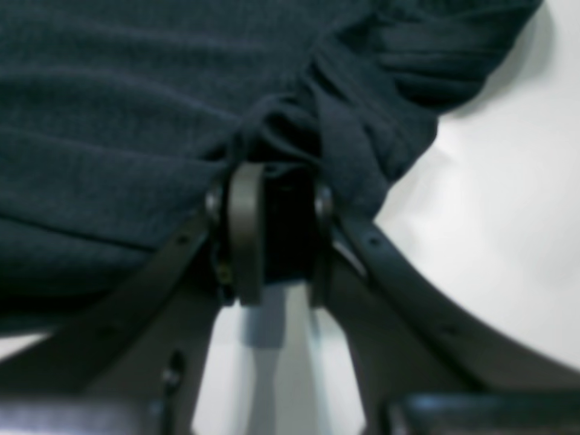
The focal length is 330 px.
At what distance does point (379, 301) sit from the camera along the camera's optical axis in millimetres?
66

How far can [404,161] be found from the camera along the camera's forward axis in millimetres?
125

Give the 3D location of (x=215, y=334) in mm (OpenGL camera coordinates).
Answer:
(-25, -40, -112)

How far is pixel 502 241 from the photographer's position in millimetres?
138

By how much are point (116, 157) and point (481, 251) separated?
0.146 m

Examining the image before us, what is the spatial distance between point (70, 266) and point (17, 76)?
0.258 feet

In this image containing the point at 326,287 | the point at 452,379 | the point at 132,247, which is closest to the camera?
the point at 452,379

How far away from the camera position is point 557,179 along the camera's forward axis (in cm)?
15.0

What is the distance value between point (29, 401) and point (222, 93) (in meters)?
0.121

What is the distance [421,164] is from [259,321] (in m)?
0.093

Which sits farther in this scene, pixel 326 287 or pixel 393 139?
pixel 393 139

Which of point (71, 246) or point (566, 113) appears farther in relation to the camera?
point (566, 113)

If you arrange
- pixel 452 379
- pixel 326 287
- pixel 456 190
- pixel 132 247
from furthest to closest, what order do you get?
pixel 456 190, pixel 132 247, pixel 326 287, pixel 452 379

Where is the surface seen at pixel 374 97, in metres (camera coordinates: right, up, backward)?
(0.033, 0.047, -0.131)

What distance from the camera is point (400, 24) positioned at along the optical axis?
0.477 ft

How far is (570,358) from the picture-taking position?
0.129 meters

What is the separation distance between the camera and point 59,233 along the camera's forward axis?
0.112 meters

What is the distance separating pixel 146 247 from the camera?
112 mm

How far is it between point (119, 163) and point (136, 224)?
2.4cm

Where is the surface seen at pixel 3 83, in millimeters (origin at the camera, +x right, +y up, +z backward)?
(-109, 51, -121)

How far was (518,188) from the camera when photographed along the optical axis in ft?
0.479

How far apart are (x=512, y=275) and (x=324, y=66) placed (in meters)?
0.113

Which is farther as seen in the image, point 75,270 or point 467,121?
point 467,121
